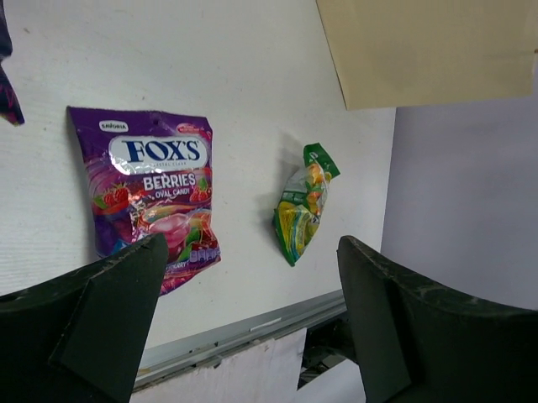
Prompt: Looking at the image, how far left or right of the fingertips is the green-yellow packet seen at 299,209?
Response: 5.2 cm to the right

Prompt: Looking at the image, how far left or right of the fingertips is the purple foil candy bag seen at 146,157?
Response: 9.5 cm to the left

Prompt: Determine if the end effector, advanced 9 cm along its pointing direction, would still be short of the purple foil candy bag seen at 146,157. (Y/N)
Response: Y

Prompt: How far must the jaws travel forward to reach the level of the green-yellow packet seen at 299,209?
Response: 18.6 cm

